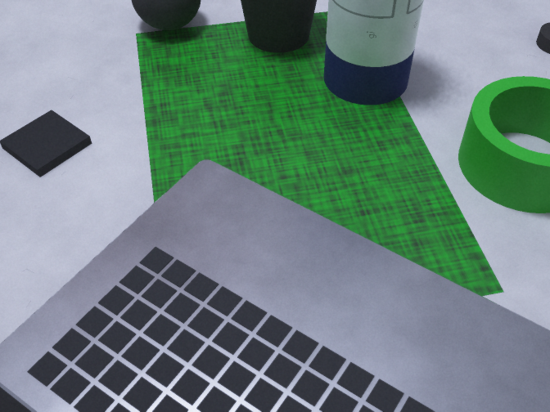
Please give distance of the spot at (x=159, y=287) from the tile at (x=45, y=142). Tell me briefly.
The distance is about 17.8 centimetres.
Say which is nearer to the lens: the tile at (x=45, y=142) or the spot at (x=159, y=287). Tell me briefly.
The spot at (x=159, y=287) is nearer.
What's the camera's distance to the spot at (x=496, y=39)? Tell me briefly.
Looks like 61.2 centimetres.
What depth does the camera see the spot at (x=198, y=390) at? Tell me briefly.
Close to 36.1 centimetres.
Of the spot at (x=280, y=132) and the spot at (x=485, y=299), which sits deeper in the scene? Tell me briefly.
The spot at (x=280, y=132), by depth.
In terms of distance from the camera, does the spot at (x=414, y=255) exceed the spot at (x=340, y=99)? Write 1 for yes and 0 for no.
0
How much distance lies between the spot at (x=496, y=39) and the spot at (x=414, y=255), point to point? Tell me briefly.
roughly 28.6 centimetres
